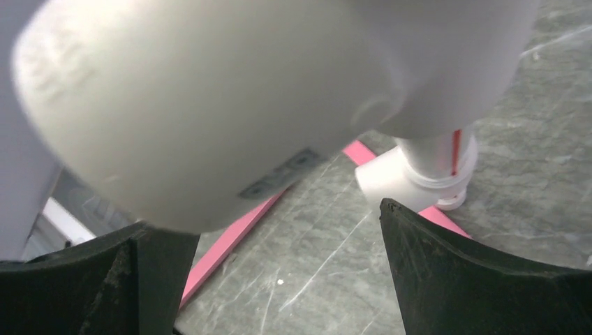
more distant of the spot at column 135, row 285 / the spot at column 82, row 199 ... the spot at column 82, row 199
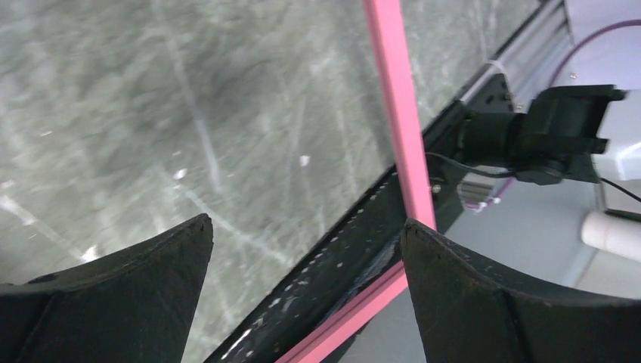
more distant of the spot at column 391, row 33 / the spot at column 137, row 252 ... the spot at column 391, row 33
